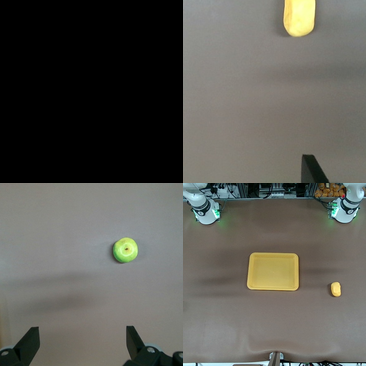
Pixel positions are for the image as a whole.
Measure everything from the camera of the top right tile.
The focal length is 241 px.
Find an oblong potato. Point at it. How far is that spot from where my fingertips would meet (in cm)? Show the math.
Where the fingertips would meet: at (231, 170), depth ≈ 16.4 cm
Oblong potato: at (299, 11), depth ≈ 44.0 cm
Forward = object depth − fingertip depth = 44.0 − 16.4 = 27.6 cm
Right of the fingertips ≈ 10.9 cm
Down from the fingertips ≈ -18.7 cm
Total distance = √(forward² + right² + down²) = √(27.6² + 10.9² + (-18.7)²) = 35.1 cm
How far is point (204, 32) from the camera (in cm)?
50.6
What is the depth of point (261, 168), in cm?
60.5
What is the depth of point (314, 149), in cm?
58.2
